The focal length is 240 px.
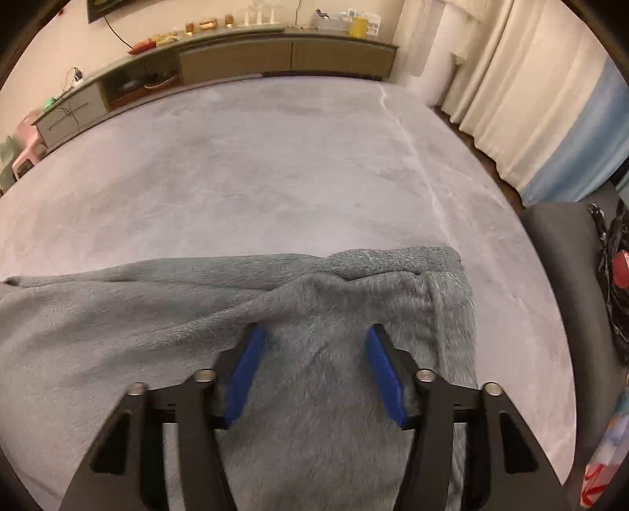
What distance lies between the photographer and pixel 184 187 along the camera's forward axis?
0.215 metres

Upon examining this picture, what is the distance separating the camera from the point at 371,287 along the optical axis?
0.486 feet

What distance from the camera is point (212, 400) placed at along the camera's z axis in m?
0.068

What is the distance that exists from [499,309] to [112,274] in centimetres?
33.2

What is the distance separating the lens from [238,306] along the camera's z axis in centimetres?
14.1

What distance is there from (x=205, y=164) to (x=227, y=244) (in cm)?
11.5

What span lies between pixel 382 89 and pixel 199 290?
19.14 inches

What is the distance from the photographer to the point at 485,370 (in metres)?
0.150

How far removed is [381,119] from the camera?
0.307 m

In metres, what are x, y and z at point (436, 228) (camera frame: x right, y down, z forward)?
(0.119, -0.037, 0.211)

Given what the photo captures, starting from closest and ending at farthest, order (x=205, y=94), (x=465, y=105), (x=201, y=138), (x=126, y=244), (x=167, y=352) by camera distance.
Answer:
1. (x=167, y=352)
2. (x=126, y=244)
3. (x=201, y=138)
4. (x=205, y=94)
5. (x=465, y=105)

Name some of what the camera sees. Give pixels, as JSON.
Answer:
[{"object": "long low cabinet", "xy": [275, 55]}]

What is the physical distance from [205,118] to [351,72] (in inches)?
49.01

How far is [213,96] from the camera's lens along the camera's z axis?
32.2 centimetres

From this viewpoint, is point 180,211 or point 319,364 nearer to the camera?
point 319,364

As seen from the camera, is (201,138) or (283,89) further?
(283,89)

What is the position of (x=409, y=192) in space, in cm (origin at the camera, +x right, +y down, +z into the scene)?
(9.9, -7.6, 23.1)

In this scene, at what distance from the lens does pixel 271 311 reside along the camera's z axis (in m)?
0.141
